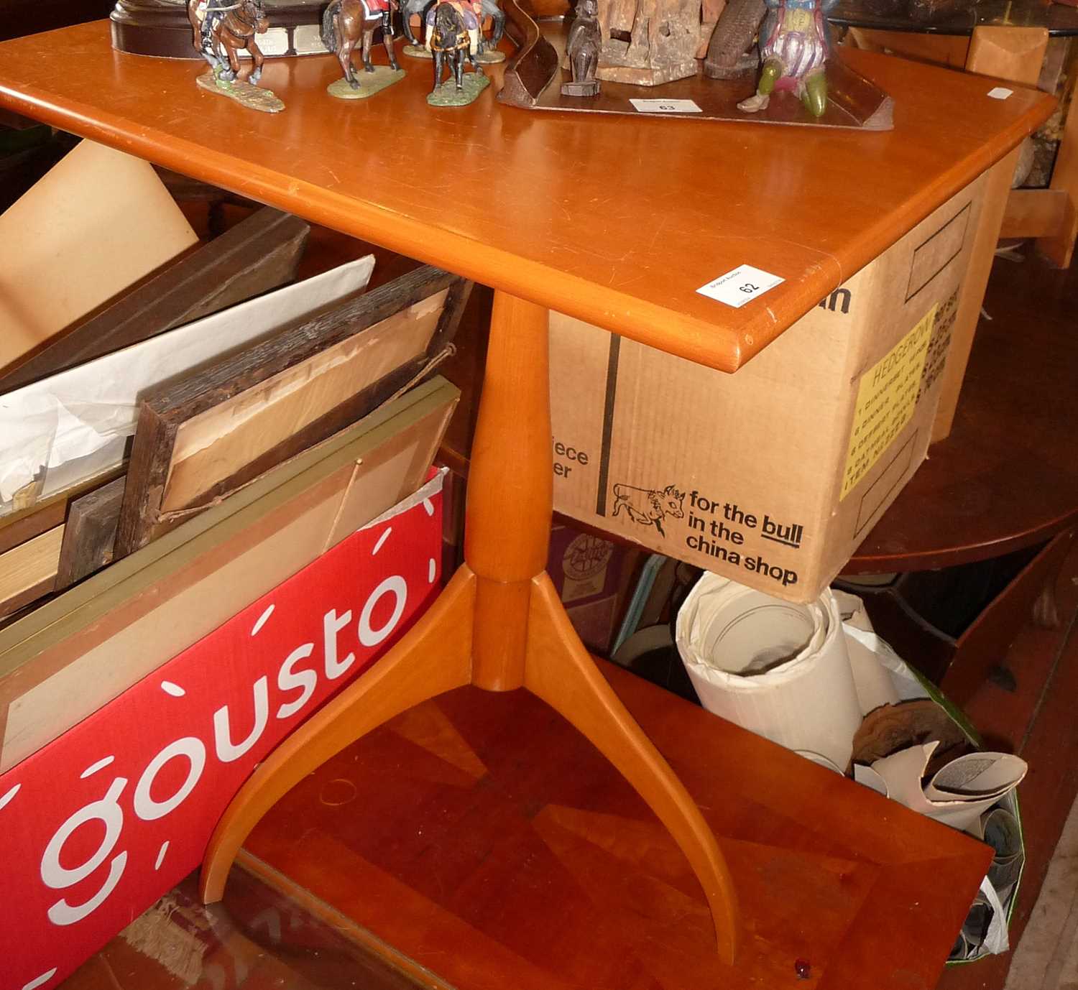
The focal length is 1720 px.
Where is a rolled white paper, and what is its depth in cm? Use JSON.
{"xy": [771, 664], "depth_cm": 175.8}
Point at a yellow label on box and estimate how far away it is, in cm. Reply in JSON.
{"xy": [886, 400], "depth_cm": 142.2}
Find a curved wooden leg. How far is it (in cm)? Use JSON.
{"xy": [624, 748], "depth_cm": 150.5}
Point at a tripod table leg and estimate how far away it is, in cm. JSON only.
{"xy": [351, 718], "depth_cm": 153.1}
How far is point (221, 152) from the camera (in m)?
1.225
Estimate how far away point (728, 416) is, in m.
1.393
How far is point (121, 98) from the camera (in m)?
1.309
